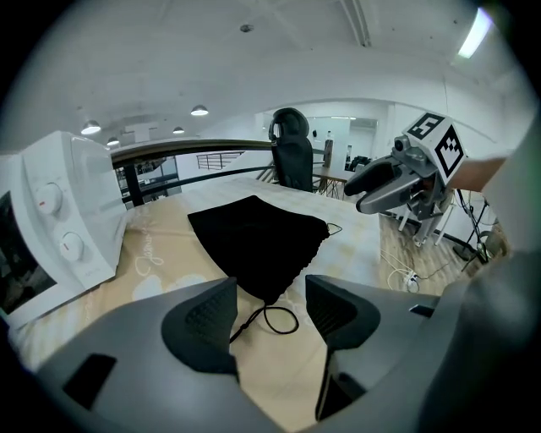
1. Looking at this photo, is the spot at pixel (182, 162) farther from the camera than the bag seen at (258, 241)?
yes
